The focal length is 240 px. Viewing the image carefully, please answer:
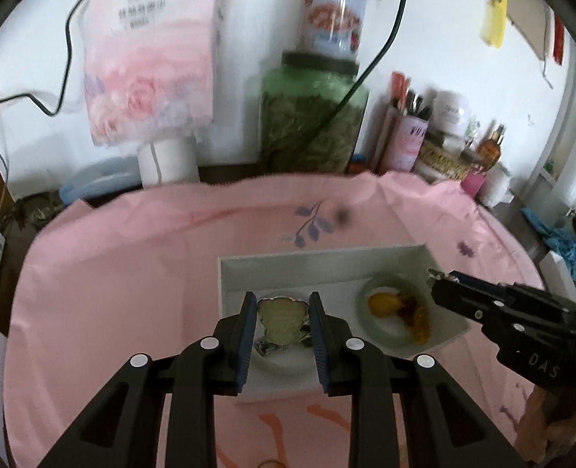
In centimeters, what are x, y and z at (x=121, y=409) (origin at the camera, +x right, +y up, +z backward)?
(-5.1, -5.3, -4.3)

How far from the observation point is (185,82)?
15.5 cm

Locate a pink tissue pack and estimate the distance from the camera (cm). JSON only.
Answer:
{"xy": [148, 75], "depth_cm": 13.9}

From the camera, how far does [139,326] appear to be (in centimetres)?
15.1

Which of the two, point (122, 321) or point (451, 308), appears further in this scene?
point (122, 321)

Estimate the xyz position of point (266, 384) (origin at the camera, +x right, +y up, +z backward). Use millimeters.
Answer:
(-15, -105, -141)

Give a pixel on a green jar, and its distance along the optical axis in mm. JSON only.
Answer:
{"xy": [313, 124], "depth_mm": 224}

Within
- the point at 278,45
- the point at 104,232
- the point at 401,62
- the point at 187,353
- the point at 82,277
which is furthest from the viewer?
the point at 401,62

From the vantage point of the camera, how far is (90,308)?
0.148m

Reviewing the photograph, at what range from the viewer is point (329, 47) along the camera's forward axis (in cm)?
16.7

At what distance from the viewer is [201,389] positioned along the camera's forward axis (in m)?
0.055

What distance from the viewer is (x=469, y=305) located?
0.348 feet

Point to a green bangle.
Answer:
(363, 313)

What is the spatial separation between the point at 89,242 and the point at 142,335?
0.403 ft

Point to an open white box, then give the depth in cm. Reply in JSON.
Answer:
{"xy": [321, 265], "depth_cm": 18.5}

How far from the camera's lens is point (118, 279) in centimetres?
17.4

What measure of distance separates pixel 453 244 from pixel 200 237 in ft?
1.041

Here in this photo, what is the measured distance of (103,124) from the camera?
149mm

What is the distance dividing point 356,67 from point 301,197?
0.154m

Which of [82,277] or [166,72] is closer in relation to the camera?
[166,72]

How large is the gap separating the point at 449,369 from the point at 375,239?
0.164m
